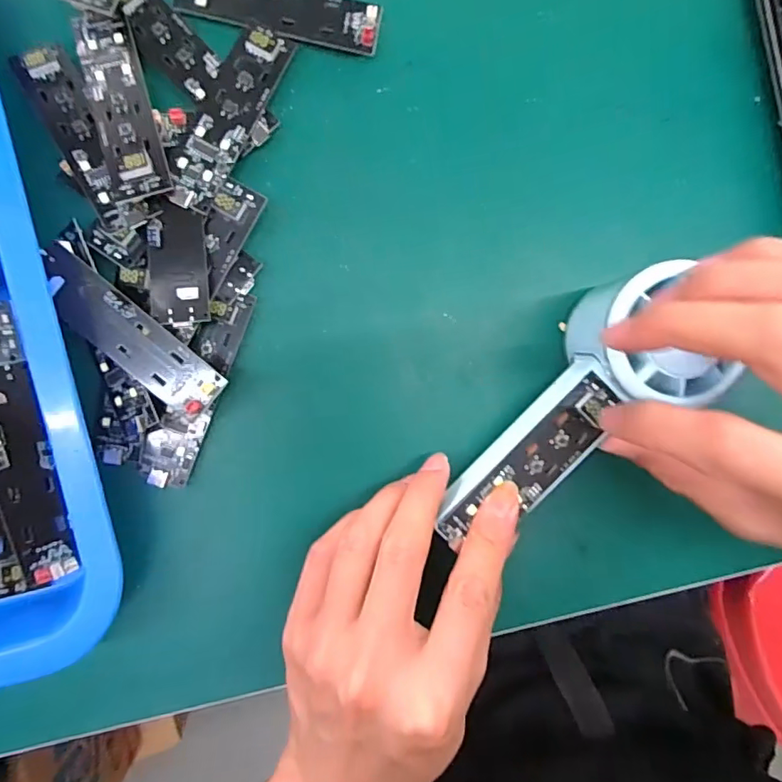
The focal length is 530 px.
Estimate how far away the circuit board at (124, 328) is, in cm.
21.5
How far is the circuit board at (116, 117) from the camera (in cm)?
21.9
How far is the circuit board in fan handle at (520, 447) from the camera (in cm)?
21.8
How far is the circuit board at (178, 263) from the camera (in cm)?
22.0
